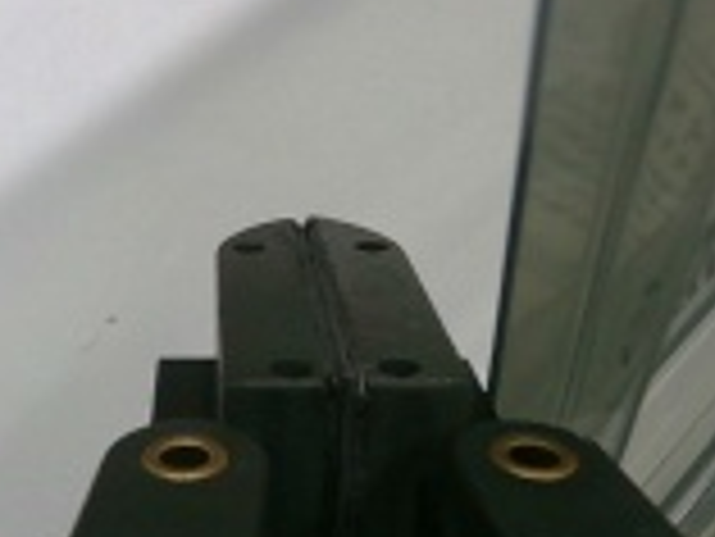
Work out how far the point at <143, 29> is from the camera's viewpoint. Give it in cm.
About 20.3 centimeters.
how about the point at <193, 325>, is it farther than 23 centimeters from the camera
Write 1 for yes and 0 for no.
0
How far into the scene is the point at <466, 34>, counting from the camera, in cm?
About 21.5 centimeters.
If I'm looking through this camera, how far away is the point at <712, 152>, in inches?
About 8.0 inches.
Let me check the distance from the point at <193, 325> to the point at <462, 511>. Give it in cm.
About 9.9 centimeters.
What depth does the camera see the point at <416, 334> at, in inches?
About 3.8 inches.
